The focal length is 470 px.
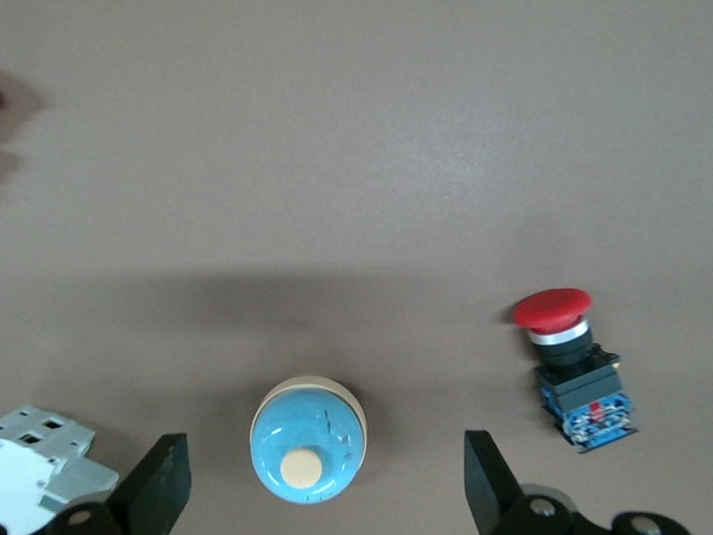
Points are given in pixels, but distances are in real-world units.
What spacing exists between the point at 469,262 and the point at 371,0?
147 millimetres

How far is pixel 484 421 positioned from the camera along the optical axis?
263 millimetres

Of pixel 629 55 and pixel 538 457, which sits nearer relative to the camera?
pixel 629 55

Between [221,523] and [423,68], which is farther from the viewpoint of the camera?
[221,523]

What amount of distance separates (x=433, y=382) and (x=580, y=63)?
18.7 cm

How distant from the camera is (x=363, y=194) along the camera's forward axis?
25.2 cm

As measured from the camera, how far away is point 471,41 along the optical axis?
0.801 feet

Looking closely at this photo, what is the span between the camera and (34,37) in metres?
0.24

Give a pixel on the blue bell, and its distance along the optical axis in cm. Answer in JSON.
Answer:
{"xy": [309, 440], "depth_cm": 22.8}

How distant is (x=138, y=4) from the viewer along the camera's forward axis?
24.4 cm

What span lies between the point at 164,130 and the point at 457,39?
0.532 feet

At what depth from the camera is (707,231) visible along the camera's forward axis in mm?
252

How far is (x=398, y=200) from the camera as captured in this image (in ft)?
0.83

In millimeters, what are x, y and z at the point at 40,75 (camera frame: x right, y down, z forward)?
(-168, -102, 247)

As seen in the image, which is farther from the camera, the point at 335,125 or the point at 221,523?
the point at 221,523

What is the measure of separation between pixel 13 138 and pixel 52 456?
6.63 inches

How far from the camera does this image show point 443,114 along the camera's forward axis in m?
0.25

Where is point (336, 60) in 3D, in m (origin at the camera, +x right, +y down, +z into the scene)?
(-0.011, -0.109, 0.246)
